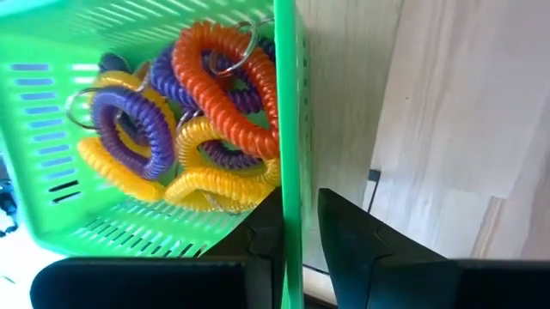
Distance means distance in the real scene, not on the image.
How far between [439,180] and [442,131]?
43 millimetres

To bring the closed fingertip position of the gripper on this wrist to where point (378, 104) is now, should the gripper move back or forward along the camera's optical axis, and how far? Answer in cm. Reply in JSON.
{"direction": "forward", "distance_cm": 13.4}

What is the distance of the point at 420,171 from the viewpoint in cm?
24.4

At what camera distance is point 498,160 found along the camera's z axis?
0.22m

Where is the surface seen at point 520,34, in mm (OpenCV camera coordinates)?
(170, -85, 192)

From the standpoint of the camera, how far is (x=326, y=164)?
0.28 m

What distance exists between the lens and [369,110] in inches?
9.77

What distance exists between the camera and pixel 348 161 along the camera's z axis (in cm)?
27.0

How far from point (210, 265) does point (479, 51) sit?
0.25m

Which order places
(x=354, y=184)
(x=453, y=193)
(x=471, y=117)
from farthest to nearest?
1. (x=354, y=184)
2. (x=453, y=193)
3. (x=471, y=117)

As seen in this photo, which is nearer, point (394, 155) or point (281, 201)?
point (281, 201)

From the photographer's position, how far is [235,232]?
0.232 feet

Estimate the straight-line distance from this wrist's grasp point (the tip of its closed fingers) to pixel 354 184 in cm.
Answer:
17.7

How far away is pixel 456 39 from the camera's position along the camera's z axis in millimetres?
208

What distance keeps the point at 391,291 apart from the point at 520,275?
0.02 m

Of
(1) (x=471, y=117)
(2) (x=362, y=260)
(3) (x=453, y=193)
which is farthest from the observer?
(3) (x=453, y=193)

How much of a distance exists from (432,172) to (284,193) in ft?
0.67

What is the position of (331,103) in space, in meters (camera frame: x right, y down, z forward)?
(0.051, -0.050, 0.261)

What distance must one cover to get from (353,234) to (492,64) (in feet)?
0.70

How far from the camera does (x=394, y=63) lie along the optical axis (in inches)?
9.05

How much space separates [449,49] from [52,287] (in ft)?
0.85

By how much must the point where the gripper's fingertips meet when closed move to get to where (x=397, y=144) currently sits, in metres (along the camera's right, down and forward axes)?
(0.097, -0.030, 0.137)

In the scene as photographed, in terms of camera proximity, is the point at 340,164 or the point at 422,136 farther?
the point at 340,164

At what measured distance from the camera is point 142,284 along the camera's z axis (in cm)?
3.5

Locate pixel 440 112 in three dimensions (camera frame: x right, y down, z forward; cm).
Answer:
(13.4, -3.6, 22.6)

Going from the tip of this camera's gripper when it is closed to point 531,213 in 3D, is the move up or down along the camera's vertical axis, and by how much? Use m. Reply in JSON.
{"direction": "down", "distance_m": 0.026}
